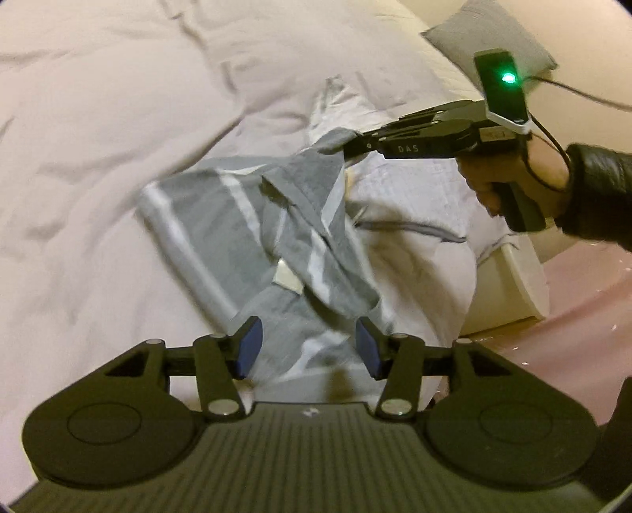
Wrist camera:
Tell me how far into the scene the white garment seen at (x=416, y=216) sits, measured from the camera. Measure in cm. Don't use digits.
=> Forty-one centimetres.
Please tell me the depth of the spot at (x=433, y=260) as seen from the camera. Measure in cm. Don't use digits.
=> Forty-two centimetres.
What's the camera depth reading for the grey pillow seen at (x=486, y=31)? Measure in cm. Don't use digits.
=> Sixty-six centimetres.
